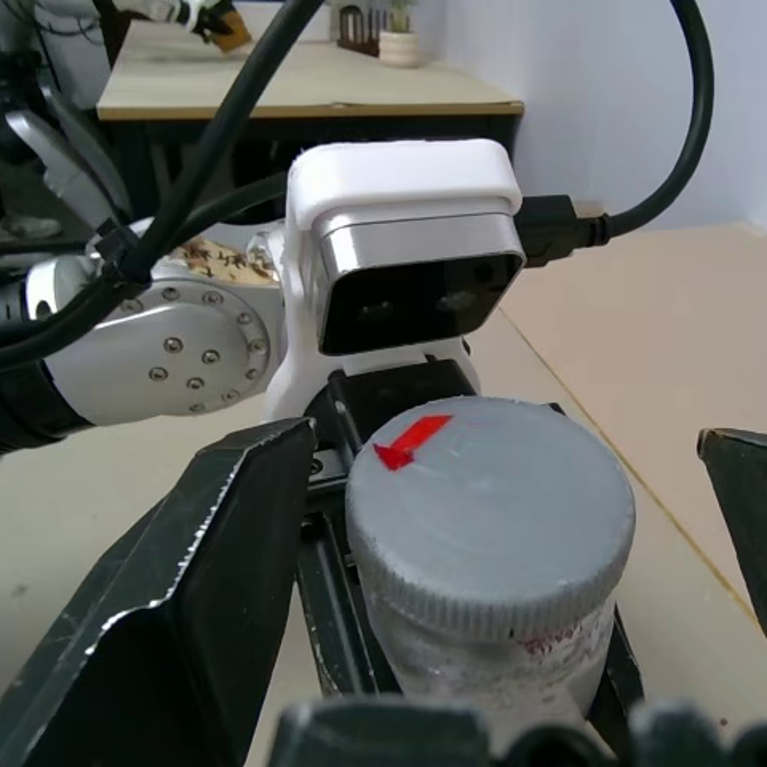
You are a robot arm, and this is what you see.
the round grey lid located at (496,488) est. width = 0.043 meters
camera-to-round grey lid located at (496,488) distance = 0.097 meters
